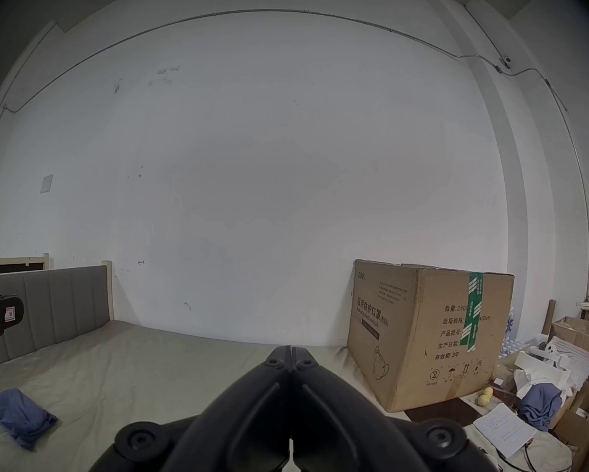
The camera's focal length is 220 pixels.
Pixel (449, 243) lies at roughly 121.3 cm from the camera.
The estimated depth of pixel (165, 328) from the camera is 107.4 cm.
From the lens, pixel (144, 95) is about 117.8 cm away.
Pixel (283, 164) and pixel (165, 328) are 119.4 cm apart.
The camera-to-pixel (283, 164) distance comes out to 118.9 cm.
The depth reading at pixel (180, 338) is 98.7 cm.
